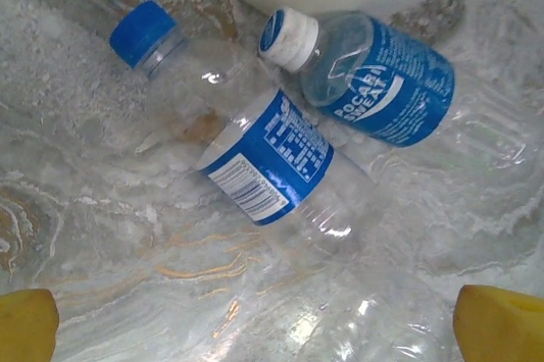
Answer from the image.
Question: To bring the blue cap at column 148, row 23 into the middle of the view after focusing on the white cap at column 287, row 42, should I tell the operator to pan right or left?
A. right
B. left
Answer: B

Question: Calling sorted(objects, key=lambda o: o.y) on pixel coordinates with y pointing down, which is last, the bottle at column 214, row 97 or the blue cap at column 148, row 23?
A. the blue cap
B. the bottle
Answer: B

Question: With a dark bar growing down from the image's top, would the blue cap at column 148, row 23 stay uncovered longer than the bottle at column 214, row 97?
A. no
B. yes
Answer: A

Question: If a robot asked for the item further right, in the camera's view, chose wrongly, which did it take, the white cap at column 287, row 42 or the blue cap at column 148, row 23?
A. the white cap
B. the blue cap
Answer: B

